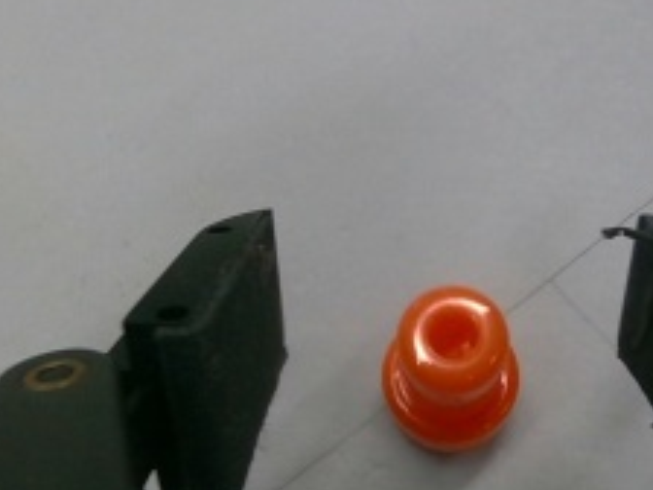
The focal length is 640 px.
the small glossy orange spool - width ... 25 millimetres.
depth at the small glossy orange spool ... 99 millimetres.
